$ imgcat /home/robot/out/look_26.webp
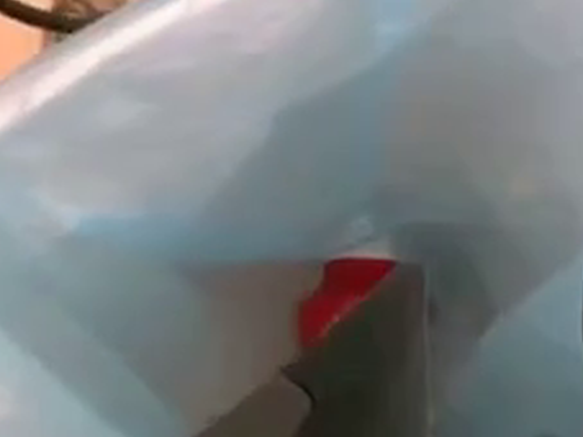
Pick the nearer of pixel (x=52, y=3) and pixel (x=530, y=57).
pixel (x=530, y=57)
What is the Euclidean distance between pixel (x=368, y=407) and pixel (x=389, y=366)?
0.8 centimetres
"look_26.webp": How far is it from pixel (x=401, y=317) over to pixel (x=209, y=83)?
13.3 centimetres
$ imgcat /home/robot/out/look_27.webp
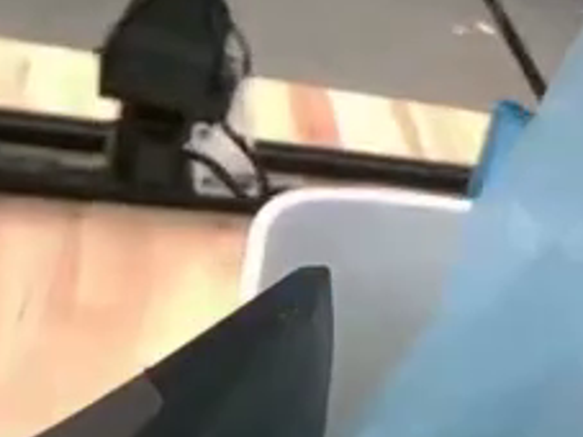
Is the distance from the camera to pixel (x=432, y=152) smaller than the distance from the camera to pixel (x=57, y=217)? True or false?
false
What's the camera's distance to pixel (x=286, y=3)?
246.1 centimetres
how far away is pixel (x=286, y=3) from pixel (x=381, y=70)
36.4 centimetres
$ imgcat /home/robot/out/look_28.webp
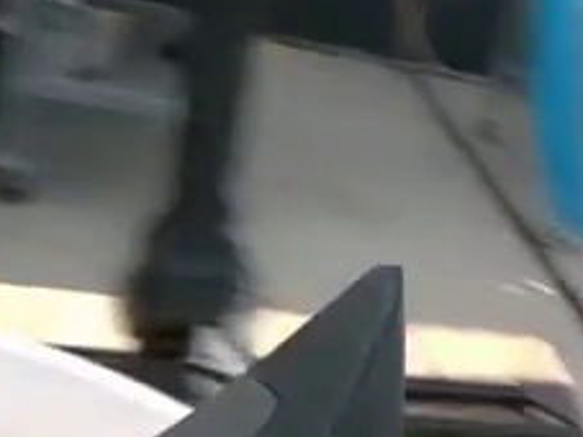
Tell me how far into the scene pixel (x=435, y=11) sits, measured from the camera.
456.3 centimetres
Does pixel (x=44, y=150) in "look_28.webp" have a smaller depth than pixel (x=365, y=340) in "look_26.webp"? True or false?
false
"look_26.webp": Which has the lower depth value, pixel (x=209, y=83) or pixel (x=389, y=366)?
pixel (x=389, y=366)
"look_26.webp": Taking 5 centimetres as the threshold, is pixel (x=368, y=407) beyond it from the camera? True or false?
true
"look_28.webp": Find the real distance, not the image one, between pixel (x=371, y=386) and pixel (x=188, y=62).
48.1 centimetres
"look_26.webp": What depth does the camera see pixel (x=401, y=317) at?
8.9 centimetres
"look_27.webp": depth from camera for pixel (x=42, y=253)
60.7 centimetres
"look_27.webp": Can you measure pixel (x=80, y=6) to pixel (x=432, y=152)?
159.3 centimetres
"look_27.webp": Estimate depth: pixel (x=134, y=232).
64.1 centimetres
